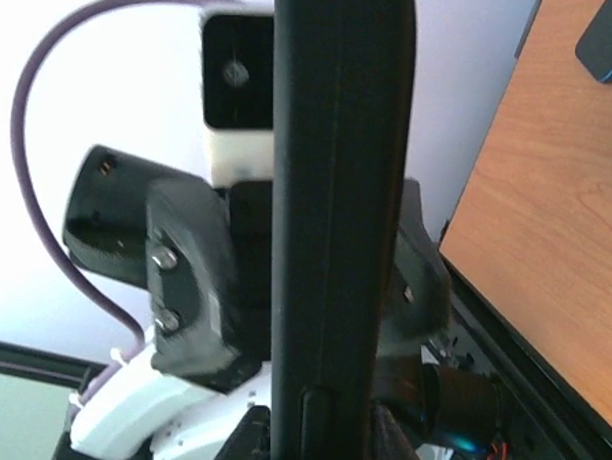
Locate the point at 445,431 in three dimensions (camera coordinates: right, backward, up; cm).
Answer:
(10.2, -38.8, -14.8)

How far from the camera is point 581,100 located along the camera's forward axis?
1.438ft

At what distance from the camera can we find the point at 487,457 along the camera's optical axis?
0.401m

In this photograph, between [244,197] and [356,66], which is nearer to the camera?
[356,66]

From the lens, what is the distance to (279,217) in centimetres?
6.3

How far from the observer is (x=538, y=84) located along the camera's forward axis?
1.670ft

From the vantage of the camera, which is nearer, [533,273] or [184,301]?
[184,301]

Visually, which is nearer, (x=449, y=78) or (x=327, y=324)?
(x=327, y=324)

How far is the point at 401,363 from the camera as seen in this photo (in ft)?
1.240

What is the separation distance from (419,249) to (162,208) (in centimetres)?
8.2

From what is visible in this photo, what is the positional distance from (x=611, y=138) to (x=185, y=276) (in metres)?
0.346

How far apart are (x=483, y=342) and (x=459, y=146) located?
28.6 centimetres

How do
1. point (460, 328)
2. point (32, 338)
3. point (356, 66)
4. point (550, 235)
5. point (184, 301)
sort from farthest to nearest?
point (32, 338)
point (460, 328)
point (550, 235)
point (184, 301)
point (356, 66)

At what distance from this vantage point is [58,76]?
60.9cm

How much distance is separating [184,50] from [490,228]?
1.265 feet

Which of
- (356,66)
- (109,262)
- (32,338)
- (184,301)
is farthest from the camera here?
(32,338)

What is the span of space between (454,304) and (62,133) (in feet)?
1.593

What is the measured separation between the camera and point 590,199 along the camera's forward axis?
1.291 feet

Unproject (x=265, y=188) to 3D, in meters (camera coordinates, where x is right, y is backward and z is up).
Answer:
(-0.015, -0.198, 0.015)

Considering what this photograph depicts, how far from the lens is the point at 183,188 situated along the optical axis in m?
0.176

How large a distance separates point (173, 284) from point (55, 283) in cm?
58.4

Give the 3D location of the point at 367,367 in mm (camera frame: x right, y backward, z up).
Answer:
(8, -69, -18)

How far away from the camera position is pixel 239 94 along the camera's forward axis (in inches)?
7.60
